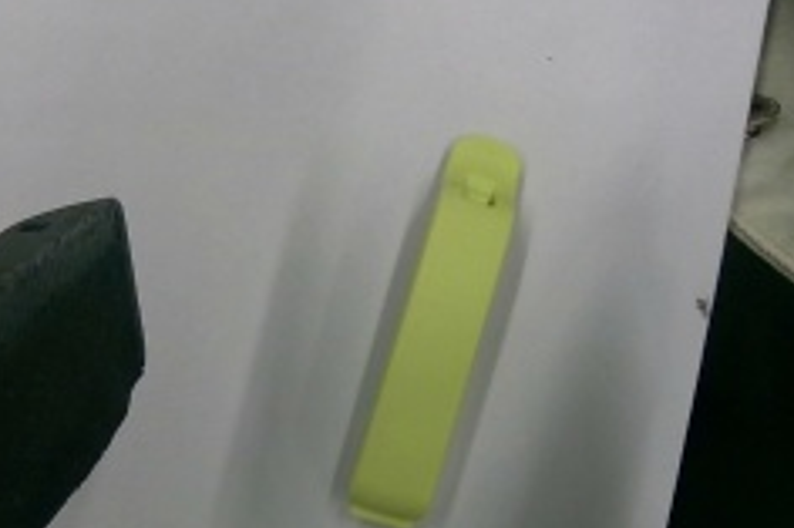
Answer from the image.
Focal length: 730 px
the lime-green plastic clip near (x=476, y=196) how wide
1.3 centimeters
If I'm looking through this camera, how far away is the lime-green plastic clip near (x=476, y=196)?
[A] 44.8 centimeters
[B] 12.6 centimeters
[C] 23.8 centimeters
[B] 12.6 centimeters
